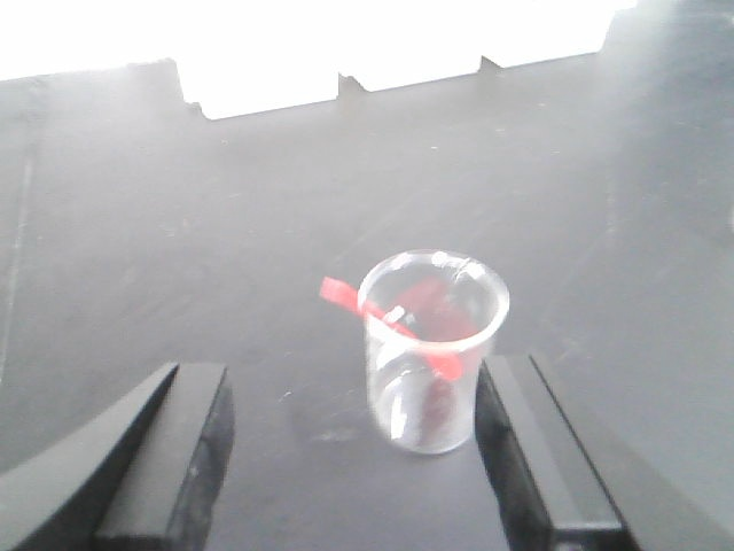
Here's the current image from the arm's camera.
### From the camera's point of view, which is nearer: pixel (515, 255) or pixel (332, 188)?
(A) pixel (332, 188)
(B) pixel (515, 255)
B

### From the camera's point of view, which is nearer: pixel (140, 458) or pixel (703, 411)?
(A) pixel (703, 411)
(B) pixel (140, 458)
B

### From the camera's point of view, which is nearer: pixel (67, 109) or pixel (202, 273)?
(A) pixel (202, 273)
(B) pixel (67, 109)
A

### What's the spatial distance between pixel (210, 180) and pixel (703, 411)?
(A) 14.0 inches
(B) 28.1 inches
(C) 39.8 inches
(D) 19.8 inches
A

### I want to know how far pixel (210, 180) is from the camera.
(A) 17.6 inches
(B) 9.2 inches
A

